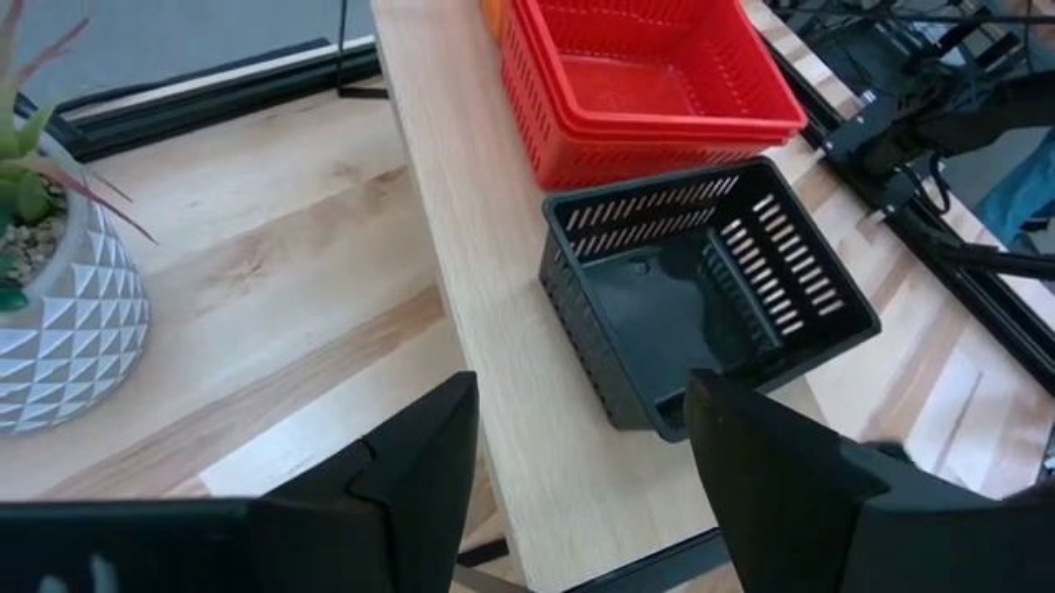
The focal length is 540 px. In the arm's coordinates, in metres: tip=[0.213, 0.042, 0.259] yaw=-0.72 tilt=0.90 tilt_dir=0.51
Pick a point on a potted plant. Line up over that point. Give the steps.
Potted plant: at (48, 313)
Spot straight below the gripper: (383, 522)
Gap right in the picture ~ -0.164 m
Gap up in the picture ~ 0.067 m
Picture right, in the arm's axes = (cos(yaw), sin(yaw)) = (cos(-0.72), sin(-0.72)) = (0.752, -0.659)
Picture up, in the arm's axes = (-sin(yaw), cos(yaw)) = (0.659, 0.752)
Move = gap right * picture right + gap up * picture up = -0.164 * (0.752, -0.659) + 0.067 * (0.659, 0.752) = (-0.079, 0.158) m
Goal = tip + move = (0.213, 0.042) + (-0.079, 0.158) = (0.134, 0.200) m
Distance to move = sqrt((-0.079)**2 + 0.158**2) = 0.177 m
Already lined up (within 0.02 m)? 0.177 >= 0.02, so no
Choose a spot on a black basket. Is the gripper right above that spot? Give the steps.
Black basket: at (709, 289)
Spot straight below the gripper: (383, 522)
Gap right in the picture ~ 0.151 m
Gap up in the picture ~ 0.119 m
Picture right, in the arm's axes = (cos(yaw), sin(yaw)) = (cos(-0.72), sin(-0.72)) = (0.752, -0.659)
Picture up, in the arm's axes = (-sin(yaw), cos(yaw)) = (0.659, 0.752)
Move = gap right * picture right + gap up * picture up = 0.151 * (0.752, -0.659) + 0.119 * (0.659, 0.752) = (0.192, -0.010) m
Goal = tip + move = (0.213, 0.042) + (0.192, -0.010) = (0.405, 0.032) m
Distance to move = sqrt(0.192**2 + (-0.010)**2) = 0.192 m
Lined up (within 0.02 m)? 0.192 >= 0.02, so no
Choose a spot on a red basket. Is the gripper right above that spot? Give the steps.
Red basket: at (648, 74)
Spot straight below the gripper: (383, 522)
Gap right in the picture ~ 0.119 m
Gap up in the picture ~ 0.274 m
Picture right, in the arm's axes = (cos(yaw), sin(yaw)) = (cos(-0.72), sin(-0.72)) = (0.752, -0.659)
Picture up, in the arm's axes = (-sin(yaw), cos(yaw)) = (0.659, 0.752)
Move = gap right * picture right + gap up * picture up = 0.119 * (0.752, -0.659) + 0.274 * (0.659, 0.752) = (0.270, 0.128) m
Goal = tip + move = (0.213, 0.042) + (0.270, 0.128) = (0.483, 0.170) m
Distance to move = sqrt(0.270**2 + 0.128**2) = 0.299 m
Lined up (within 0.02 m)? 0.299 >= 0.02, so no
